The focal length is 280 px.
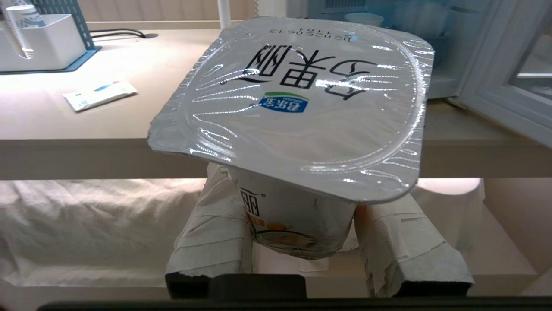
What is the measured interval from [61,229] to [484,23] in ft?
3.655

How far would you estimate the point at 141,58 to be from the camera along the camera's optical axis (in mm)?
788

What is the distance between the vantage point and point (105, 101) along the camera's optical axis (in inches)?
22.71

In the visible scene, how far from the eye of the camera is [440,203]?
73.8cm

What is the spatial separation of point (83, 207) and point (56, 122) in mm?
359

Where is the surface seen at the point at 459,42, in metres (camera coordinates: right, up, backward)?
(0.342, 0.215, -0.524)

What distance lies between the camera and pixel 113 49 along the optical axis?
85.0cm

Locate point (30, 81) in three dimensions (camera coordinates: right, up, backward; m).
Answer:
(-0.583, 0.179, -0.666)

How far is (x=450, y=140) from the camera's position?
0.490m

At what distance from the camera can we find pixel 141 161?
0.513 meters

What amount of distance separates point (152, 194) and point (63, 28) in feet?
1.578

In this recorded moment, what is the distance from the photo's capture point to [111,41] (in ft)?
2.970

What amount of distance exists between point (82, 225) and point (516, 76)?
106.0cm

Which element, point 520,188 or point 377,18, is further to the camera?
point 520,188

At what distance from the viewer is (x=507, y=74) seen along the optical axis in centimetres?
47.0

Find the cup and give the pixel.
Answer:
(297,112)

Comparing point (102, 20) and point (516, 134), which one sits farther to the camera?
point (102, 20)
